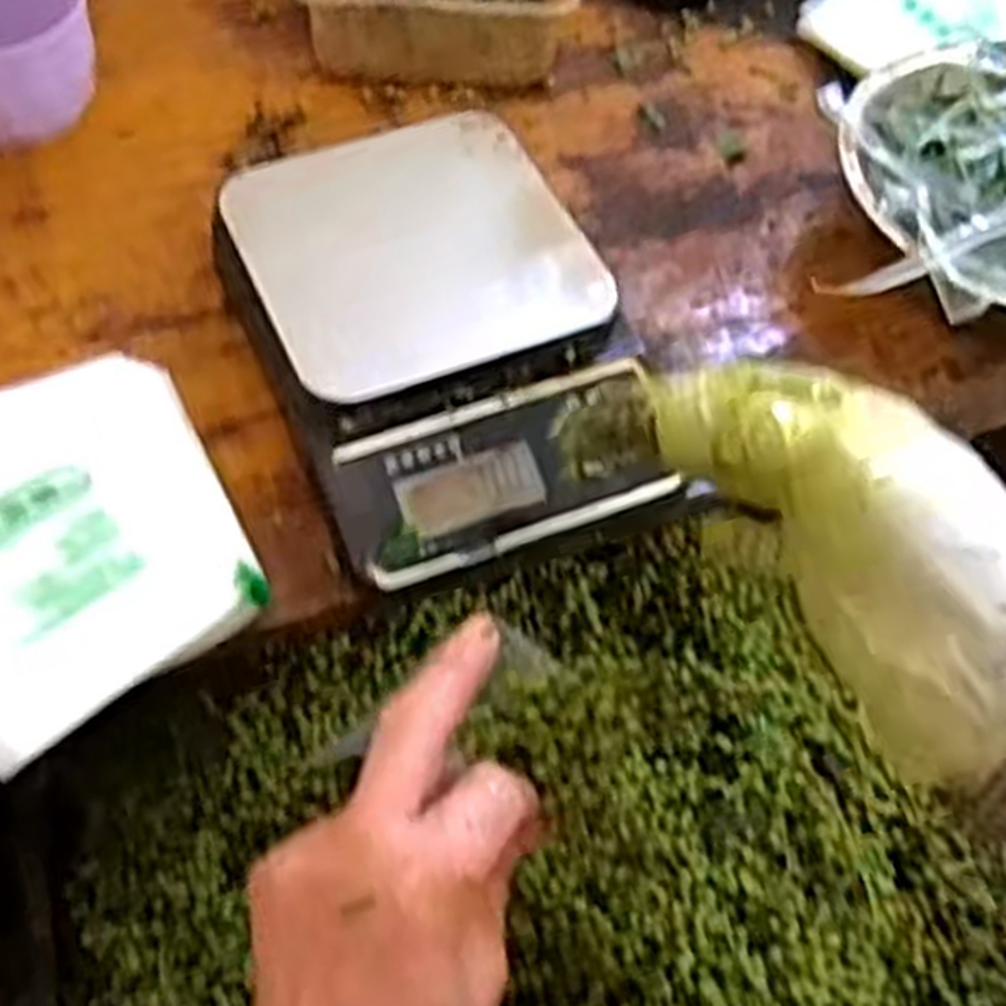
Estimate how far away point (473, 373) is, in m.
0.53
